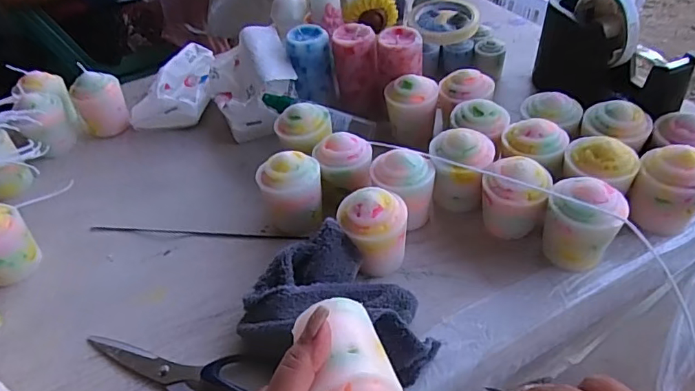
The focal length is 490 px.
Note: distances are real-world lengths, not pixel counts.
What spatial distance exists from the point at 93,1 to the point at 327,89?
94.6 centimetres

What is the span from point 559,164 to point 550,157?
0.011 m

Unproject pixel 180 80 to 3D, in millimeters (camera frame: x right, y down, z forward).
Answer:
(-213, -146, 627)

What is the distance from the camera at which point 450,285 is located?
41.8 centimetres

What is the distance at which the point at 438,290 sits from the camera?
0.415 metres

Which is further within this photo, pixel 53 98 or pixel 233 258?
pixel 53 98

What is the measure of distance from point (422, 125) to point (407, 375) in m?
0.282

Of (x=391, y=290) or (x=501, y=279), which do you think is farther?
(x=501, y=279)

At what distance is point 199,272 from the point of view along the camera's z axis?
0.455 meters

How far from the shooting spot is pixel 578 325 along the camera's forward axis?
416 mm

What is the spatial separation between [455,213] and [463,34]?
0.895 ft

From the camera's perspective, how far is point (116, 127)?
1.990ft

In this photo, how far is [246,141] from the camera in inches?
23.38

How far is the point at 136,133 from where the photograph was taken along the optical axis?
624 millimetres

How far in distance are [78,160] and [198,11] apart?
3.050 ft

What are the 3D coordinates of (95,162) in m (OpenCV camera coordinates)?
(-0.286, -0.038, 0.558)

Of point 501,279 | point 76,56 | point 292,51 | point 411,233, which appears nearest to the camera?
point 501,279

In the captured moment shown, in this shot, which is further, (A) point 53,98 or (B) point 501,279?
(A) point 53,98

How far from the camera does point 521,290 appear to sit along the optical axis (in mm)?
406

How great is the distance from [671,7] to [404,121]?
2.409 m

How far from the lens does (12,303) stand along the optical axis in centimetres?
44.5

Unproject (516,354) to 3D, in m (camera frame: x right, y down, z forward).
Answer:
(0.132, 0.124, 0.385)

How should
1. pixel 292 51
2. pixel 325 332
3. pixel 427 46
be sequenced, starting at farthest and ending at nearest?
pixel 427 46
pixel 292 51
pixel 325 332
